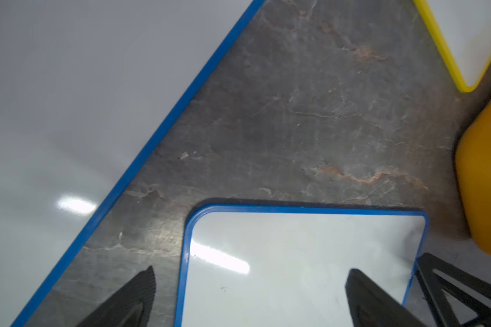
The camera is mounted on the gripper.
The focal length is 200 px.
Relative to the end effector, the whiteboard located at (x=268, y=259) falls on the right.
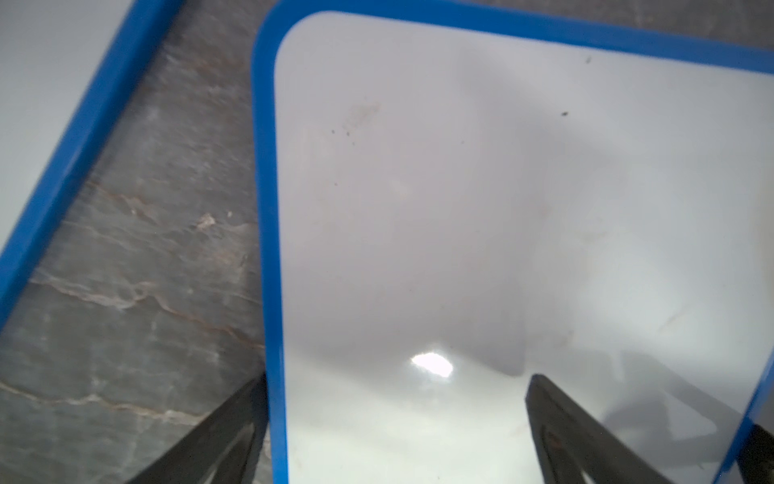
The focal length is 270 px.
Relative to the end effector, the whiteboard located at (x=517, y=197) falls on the right.
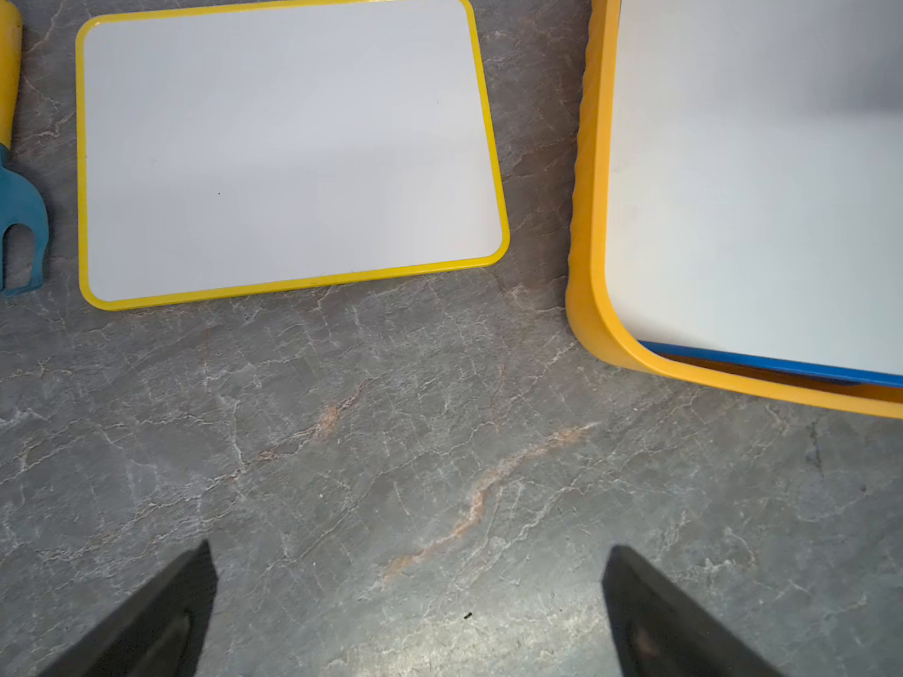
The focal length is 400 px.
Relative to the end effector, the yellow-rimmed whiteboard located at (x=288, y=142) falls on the left.
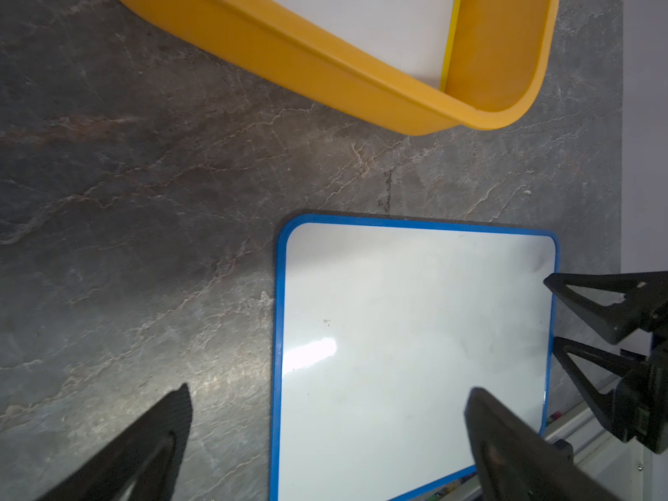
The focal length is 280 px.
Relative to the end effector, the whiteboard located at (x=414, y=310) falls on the right.
